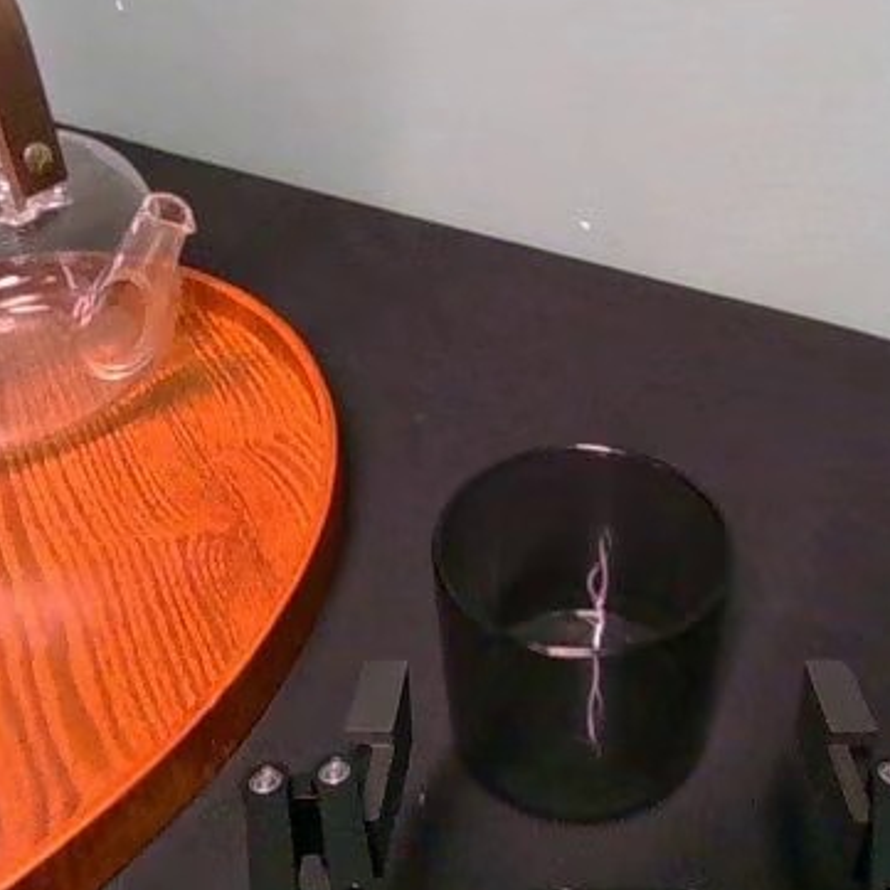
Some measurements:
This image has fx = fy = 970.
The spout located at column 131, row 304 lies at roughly thirty centimetres from the camera.
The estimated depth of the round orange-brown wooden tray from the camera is twenty-five centimetres.
